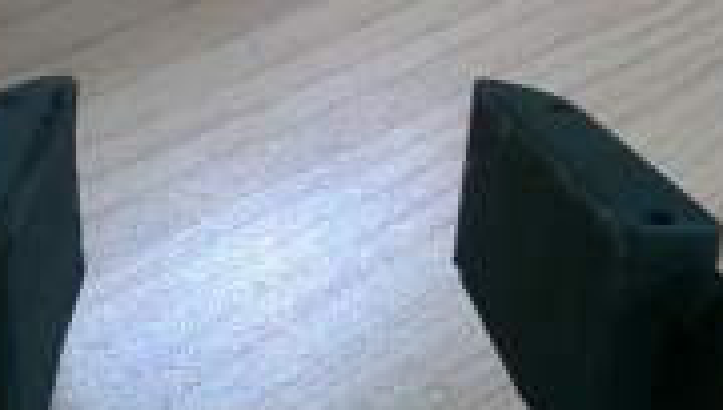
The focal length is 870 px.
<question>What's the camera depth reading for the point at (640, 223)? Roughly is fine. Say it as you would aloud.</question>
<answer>seventy-nine millimetres</answer>
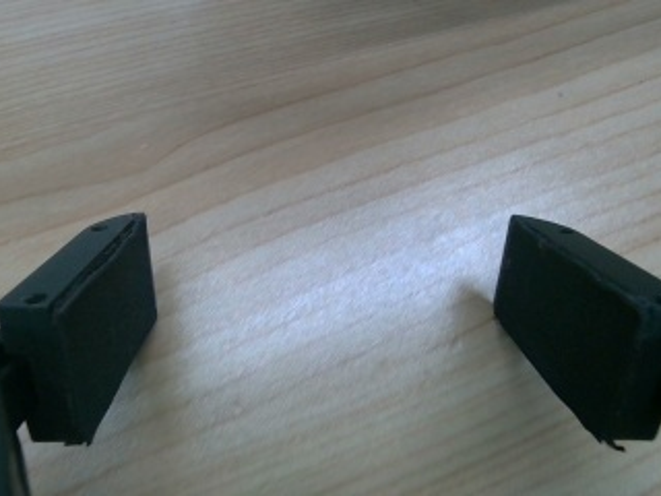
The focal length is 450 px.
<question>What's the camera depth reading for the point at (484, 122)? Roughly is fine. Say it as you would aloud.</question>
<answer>one hundred twenty-nine millimetres</answer>
